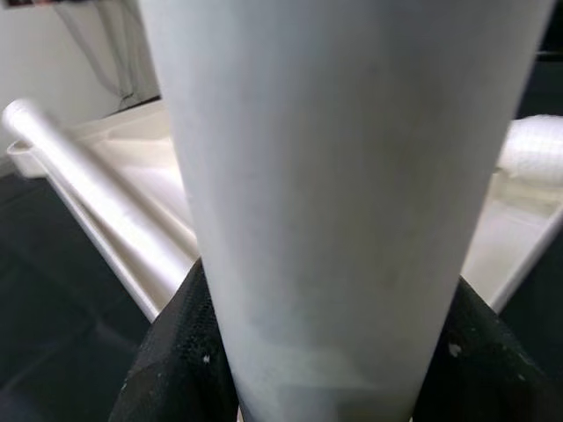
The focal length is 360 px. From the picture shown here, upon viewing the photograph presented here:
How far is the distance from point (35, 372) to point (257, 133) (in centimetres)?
28.4

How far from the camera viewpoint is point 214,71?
4.4cm

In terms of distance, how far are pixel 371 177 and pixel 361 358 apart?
1.12 inches

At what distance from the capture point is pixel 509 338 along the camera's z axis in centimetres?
6.2

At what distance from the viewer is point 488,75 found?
0.143ft

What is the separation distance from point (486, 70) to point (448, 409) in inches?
2.19

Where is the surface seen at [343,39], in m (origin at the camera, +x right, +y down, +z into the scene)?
(0.007, -0.019, 0.040)

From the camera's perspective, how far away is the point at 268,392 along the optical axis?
0.060 meters

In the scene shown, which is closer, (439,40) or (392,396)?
(439,40)

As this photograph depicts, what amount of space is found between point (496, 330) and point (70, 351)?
28.2cm

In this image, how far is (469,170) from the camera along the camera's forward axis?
0.050m

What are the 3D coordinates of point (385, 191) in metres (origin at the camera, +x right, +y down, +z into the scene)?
(0.014, -0.002, 0.049)

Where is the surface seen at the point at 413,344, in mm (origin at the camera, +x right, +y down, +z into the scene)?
(21, 22, 57)

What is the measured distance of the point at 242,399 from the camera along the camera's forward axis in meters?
0.066

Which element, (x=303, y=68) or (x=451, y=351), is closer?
(x=303, y=68)

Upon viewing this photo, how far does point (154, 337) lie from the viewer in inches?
2.49

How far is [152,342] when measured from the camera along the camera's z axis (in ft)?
0.204

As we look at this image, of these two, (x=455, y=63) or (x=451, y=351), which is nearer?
(x=455, y=63)

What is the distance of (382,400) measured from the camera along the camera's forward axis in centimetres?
6.0

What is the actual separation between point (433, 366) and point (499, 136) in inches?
1.64
